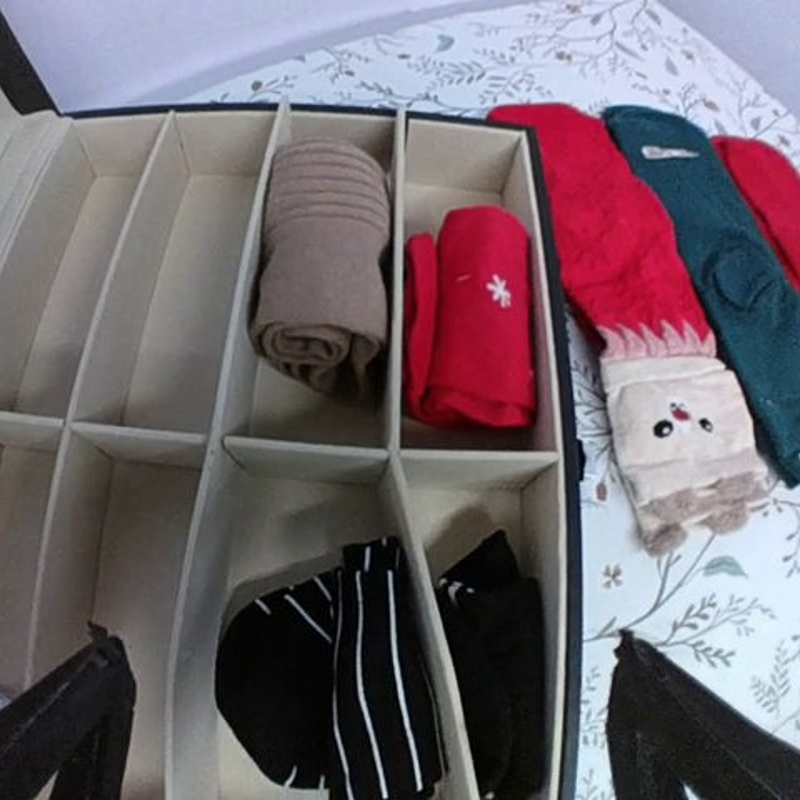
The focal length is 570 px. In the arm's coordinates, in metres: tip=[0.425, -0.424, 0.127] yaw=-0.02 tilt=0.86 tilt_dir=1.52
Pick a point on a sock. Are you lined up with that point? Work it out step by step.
Sock: pixel (774, 342)
Going straight down, the gripper lands at: (358, 658)
Error right in the image: about 0.228 m
Error up in the image: about 0.140 m
Image right, in the arm's axes = (cos(yaw), sin(yaw)) = (cos(-0.02), sin(-0.02)) = (1.000, -0.020)
Image up, in the arm's axes = (-sin(yaw), cos(yaw)) = (0.020, 1.000)
Move = error right * image right + error up * image up = 0.228 * (1.000, -0.020) + 0.140 * (0.020, 1.000) = (0.231, 0.135) m
Goal = tip + move = (0.425, -0.424) + (0.231, 0.135) = (0.656, -0.289) m
Length of the move = sqrt(0.231^2 + 0.135^2) = 0.268 m
Lined up (within 0.02 m)? 0.268 >= 0.02, so no
